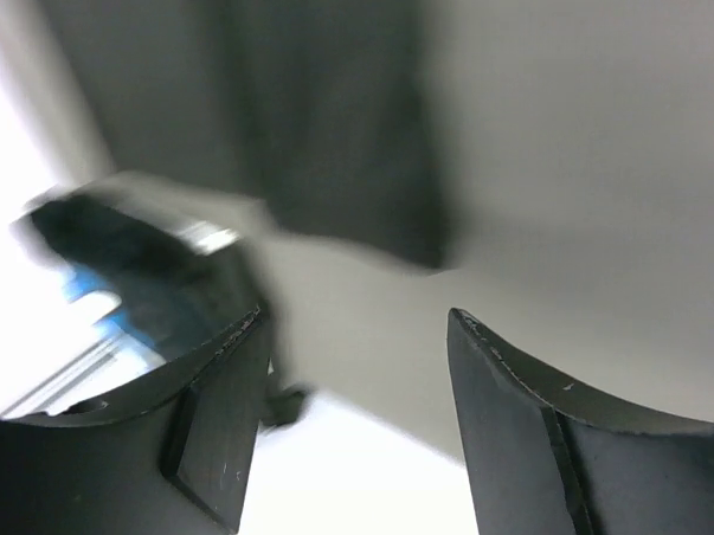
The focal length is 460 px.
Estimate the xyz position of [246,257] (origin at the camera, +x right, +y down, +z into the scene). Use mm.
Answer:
(-81, -7, 342)

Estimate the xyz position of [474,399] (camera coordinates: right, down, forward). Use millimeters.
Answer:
(29, 33, 115)

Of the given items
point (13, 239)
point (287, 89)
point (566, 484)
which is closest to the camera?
point (566, 484)

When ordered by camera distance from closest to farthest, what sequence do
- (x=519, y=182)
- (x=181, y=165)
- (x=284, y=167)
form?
(x=519, y=182) < (x=284, y=167) < (x=181, y=165)

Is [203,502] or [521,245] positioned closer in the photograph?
[203,502]

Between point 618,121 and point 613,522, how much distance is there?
127 mm

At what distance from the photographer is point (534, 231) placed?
0.608 ft

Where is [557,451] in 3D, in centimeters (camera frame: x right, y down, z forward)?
(2.9, 2.7, 6.7)

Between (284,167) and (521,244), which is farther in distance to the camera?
(284,167)

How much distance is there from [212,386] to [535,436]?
0.061m

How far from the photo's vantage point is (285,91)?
0.722ft

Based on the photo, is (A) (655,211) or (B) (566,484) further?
(A) (655,211)

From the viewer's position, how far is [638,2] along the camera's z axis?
12.4 centimetres

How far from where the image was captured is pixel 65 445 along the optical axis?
4.8cm

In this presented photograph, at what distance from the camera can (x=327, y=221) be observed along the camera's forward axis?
0.260 metres

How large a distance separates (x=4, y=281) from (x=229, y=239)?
0.330 metres

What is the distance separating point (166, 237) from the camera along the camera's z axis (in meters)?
0.360

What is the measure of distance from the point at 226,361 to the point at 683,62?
14.4cm

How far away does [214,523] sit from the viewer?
0.096 meters

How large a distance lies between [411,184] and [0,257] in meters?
0.494

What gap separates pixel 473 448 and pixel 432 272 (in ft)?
0.409

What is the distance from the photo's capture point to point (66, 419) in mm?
62

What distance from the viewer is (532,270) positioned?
19.7 cm
